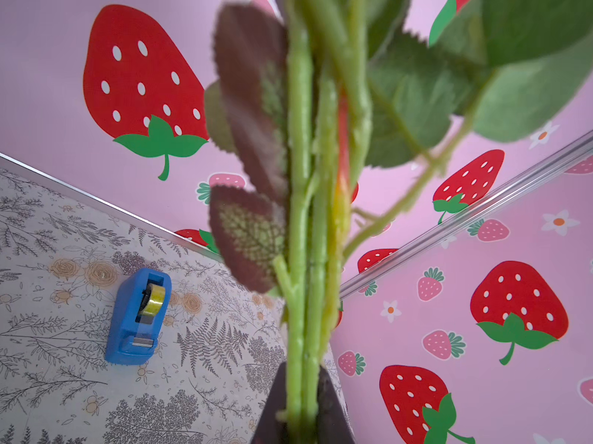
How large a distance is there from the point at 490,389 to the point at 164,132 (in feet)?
2.579

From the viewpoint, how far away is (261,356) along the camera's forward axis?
50.6 cm

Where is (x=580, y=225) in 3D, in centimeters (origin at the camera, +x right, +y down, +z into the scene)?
(63.3, 0.7, 53.1)

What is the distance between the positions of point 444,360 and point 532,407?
0.540 ft

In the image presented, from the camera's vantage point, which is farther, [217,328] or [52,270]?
[217,328]

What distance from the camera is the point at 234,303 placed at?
20.95 inches

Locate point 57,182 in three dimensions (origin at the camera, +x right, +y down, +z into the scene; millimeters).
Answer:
(-363, -57, 395)

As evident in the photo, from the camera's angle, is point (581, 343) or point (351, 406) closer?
point (581, 343)

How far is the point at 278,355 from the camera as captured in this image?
1.779 feet

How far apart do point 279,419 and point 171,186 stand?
450 millimetres

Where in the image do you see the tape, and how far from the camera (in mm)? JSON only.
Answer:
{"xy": [156, 300], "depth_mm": 355}

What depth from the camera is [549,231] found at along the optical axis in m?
0.561

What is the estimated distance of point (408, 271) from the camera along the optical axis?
0.734m

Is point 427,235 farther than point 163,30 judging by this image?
Yes

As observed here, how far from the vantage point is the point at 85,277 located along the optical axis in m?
0.357

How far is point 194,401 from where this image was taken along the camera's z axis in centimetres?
36.7

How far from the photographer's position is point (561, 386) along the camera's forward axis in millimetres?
452

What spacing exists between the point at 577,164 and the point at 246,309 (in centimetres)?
84.7
